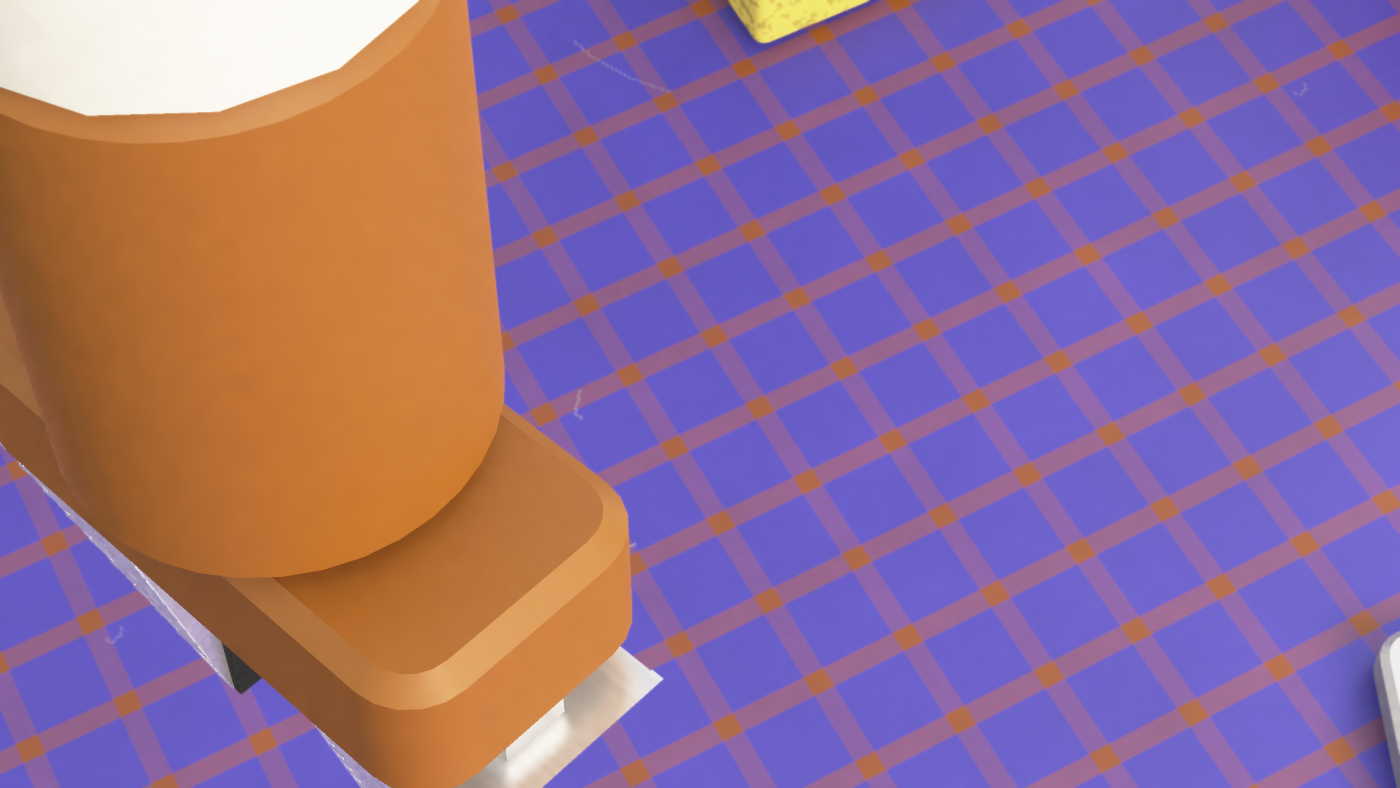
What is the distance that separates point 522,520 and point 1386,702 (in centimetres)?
38.2

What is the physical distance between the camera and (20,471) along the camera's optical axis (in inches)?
27.06

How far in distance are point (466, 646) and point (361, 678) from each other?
13 mm

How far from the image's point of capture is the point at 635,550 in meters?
0.672

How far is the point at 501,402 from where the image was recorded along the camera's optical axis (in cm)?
31.8

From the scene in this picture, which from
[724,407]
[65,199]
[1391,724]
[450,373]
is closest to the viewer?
[65,199]

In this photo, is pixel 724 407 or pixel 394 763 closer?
pixel 394 763

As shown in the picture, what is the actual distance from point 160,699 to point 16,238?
402mm

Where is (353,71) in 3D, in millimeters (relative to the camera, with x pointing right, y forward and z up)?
(-34, 251, 32)

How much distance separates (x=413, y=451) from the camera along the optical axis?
29.7 centimetres

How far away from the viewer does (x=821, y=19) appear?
76.2cm

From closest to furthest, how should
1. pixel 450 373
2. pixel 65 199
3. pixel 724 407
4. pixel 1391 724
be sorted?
pixel 65 199, pixel 450 373, pixel 1391 724, pixel 724 407

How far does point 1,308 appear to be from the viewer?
1.096ft

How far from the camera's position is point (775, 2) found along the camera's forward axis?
74.4 centimetres

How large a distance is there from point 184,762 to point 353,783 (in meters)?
0.043

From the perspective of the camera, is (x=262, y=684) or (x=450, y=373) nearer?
(x=450, y=373)

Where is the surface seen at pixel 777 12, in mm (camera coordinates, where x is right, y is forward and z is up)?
(23, 748, 112)

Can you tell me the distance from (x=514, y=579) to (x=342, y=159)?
0.069 m

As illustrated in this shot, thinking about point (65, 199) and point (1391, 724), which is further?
point (1391, 724)

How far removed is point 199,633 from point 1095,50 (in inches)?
17.69

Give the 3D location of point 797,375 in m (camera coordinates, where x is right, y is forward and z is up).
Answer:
(0.027, 0.699, 0.005)

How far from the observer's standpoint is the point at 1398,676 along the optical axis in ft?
2.086

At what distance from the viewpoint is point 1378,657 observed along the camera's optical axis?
64.3 cm
